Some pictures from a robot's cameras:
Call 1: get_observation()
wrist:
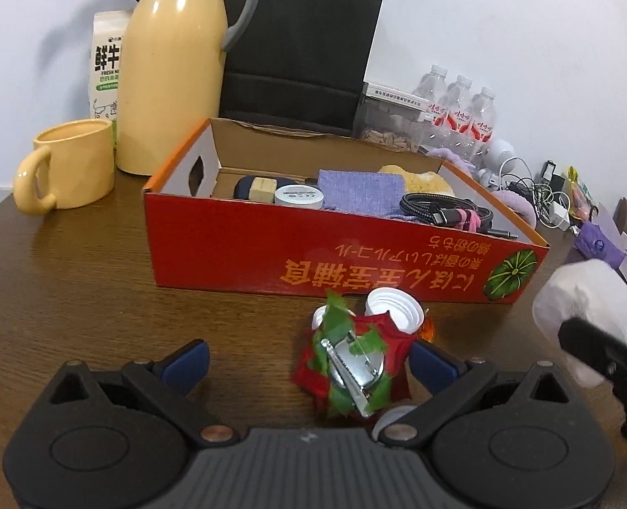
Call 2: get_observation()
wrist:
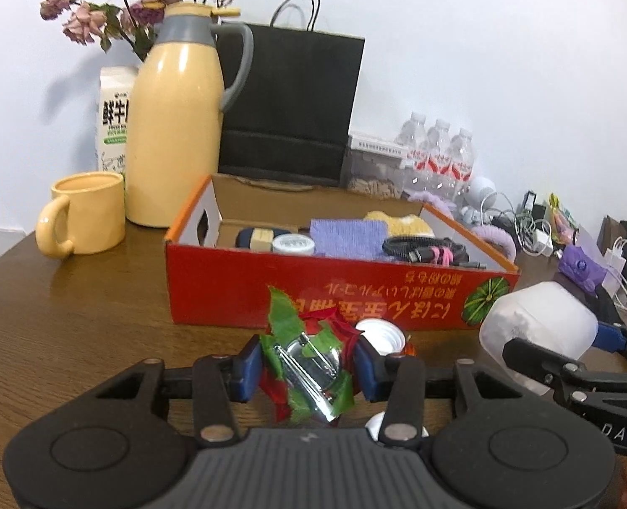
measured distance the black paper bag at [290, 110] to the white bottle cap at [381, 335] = 16 in
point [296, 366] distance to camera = 5 in
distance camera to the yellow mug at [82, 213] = 11 in
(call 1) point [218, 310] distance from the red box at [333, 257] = 3 in
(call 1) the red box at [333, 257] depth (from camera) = 8 in
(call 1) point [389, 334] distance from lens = 6 in
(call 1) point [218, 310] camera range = 8 in
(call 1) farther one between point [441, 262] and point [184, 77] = Point [184, 77]
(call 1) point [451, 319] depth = 9 in
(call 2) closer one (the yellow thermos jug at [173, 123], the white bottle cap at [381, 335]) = The white bottle cap
